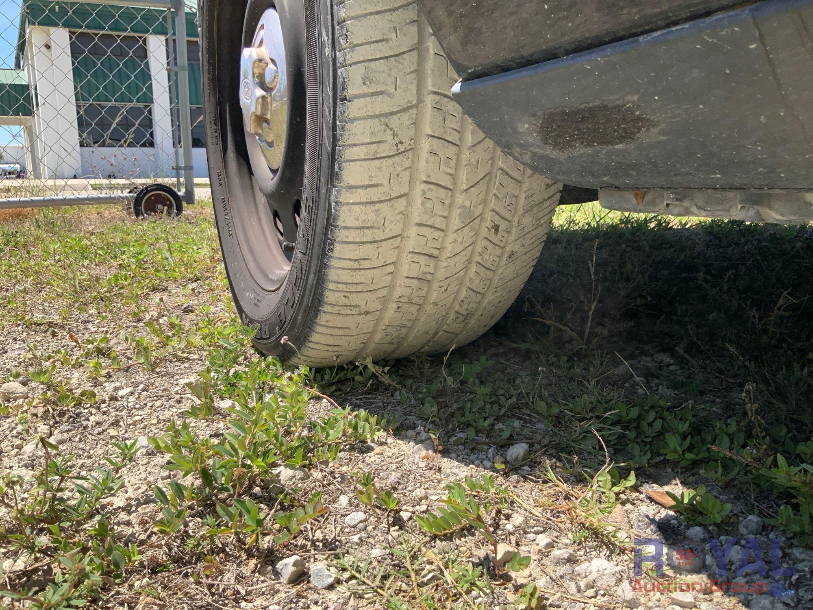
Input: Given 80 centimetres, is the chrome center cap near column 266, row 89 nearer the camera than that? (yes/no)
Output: No
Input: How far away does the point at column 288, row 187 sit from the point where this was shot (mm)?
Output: 1090 millimetres
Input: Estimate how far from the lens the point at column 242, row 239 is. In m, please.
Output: 1.200 metres
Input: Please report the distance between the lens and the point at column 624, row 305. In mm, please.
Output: 1189 millimetres
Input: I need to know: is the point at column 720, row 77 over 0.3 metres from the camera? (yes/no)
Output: Yes
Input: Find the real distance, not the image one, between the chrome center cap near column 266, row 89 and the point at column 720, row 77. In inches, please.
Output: 22.5 inches
